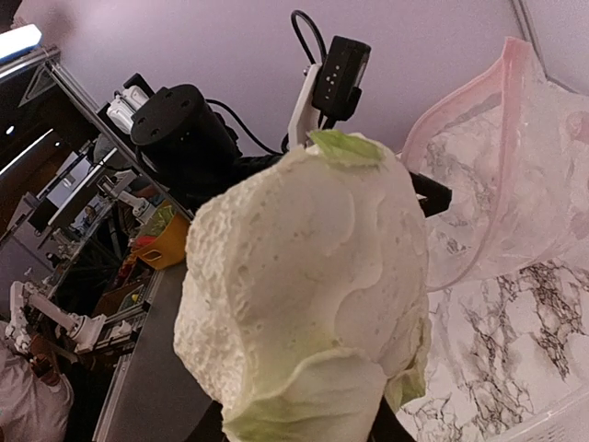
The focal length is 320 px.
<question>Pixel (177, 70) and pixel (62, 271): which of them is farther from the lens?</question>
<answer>Comparing how far pixel (177, 70) and pixel (62, 271) are from the camera, the farther is pixel (62, 271).</answer>
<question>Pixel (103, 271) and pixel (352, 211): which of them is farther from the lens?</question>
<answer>Comparing how far pixel (103, 271) and pixel (352, 211) are from the camera, the farther is pixel (103, 271).</answer>
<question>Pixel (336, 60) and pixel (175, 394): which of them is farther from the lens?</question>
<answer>Comparing how far pixel (336, 60) and pixel (175, 394) are from the camera, the farther is pixel (175, 394).</answer>
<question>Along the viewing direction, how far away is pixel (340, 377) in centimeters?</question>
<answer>Pixel (340, 377) sits 6.1 centimeters from the camera.</answer>
